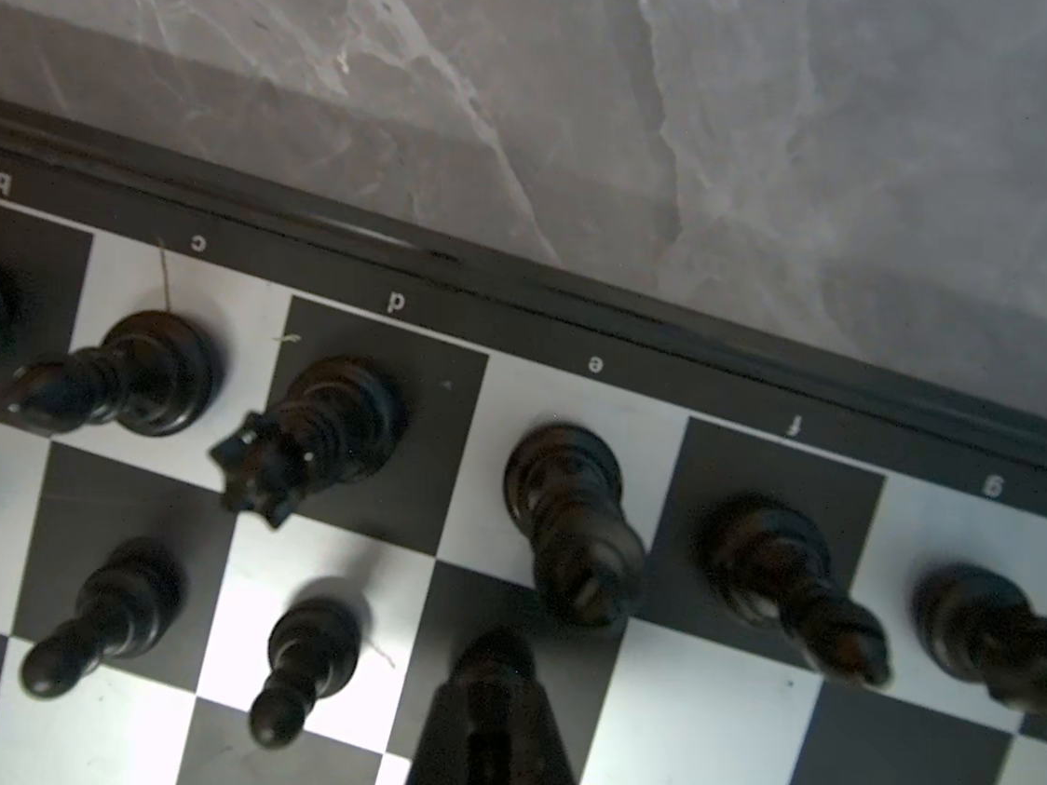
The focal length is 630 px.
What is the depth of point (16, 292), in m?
0.11
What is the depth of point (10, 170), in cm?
10.8
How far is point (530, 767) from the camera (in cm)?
7.4
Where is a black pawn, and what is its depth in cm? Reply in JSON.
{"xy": [313, 644], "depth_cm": 10.4}
